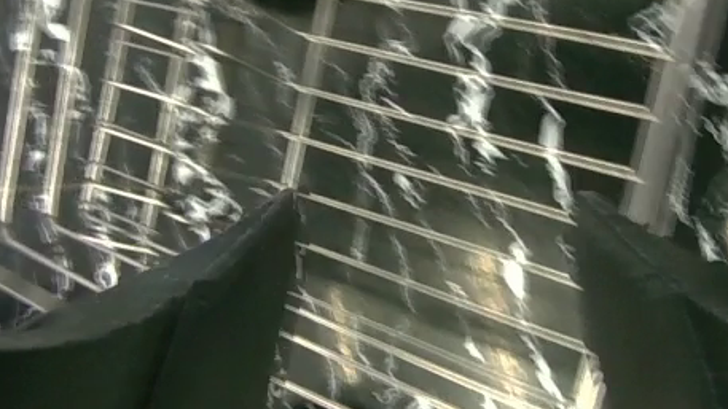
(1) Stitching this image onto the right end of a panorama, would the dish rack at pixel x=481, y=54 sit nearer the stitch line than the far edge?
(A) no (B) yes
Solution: A
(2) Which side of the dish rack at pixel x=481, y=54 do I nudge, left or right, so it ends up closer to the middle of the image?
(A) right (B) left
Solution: A
